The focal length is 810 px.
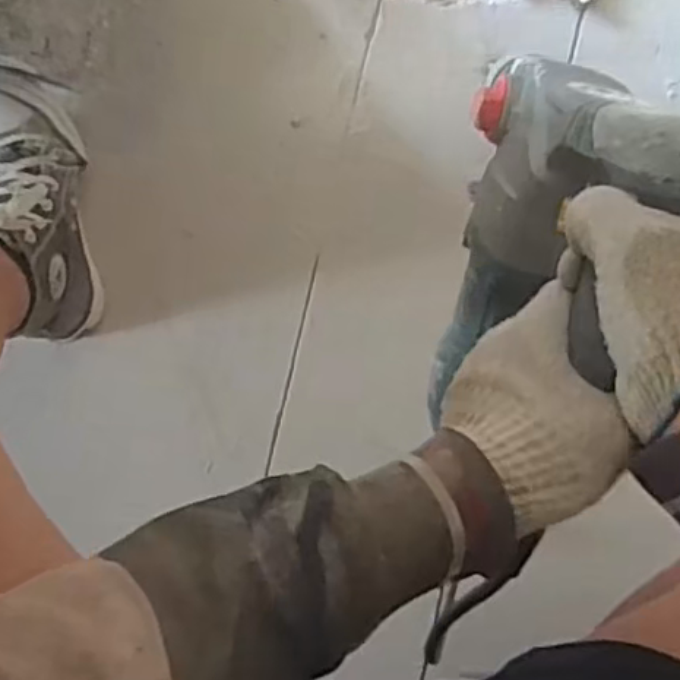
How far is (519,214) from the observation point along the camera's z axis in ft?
1.480

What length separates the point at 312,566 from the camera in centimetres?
33.3

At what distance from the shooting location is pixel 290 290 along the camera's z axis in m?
0.768

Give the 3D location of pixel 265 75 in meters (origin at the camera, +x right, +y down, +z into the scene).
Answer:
(-0.072, -0.253, 0.755)

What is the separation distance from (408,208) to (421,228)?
2.3 centimetres

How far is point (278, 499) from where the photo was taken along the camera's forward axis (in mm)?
366

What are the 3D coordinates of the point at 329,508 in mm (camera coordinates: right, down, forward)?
(-4, 67, 340)

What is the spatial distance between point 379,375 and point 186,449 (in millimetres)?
193

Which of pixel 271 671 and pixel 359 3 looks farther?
pixel 359 3

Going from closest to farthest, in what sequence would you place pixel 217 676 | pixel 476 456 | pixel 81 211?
pixel 217 676
pixel 476 456
pixel 81 211

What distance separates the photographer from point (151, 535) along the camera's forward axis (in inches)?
13.36

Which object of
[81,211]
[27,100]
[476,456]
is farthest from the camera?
[81,211]

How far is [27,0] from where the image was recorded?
24.93 inches

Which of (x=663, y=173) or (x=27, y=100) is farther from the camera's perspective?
(x=27, y=100)

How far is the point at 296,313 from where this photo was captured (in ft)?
2.521

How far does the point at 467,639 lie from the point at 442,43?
56.3 cm

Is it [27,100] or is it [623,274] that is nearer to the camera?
[623,274]

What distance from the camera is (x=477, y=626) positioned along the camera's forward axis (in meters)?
0.793

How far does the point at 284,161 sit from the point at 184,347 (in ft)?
0.655

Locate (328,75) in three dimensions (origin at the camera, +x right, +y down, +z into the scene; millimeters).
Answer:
(-11, -252, 751)

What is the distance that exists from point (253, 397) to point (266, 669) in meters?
0.458

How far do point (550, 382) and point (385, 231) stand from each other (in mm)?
410

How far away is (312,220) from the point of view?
758 mm
